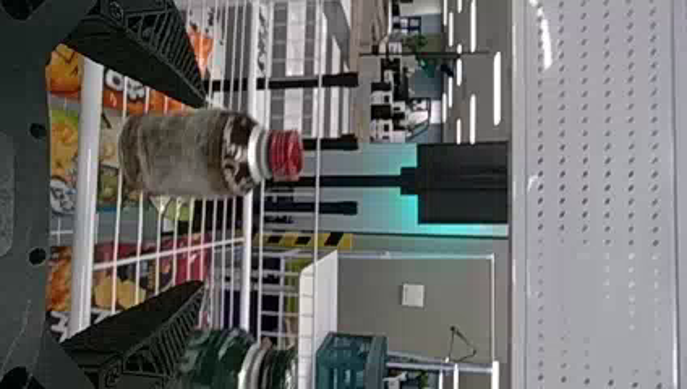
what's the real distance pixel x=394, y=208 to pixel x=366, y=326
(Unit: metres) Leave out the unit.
0.724

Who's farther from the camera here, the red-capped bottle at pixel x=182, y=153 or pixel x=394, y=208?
pixel x=394, y=208

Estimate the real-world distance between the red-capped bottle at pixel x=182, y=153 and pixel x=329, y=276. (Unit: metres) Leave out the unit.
1.323

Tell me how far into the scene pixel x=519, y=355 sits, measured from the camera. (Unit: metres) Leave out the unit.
0.411

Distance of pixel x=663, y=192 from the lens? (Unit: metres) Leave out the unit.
0.399

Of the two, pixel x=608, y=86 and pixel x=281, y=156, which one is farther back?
pixel x=608, y=86

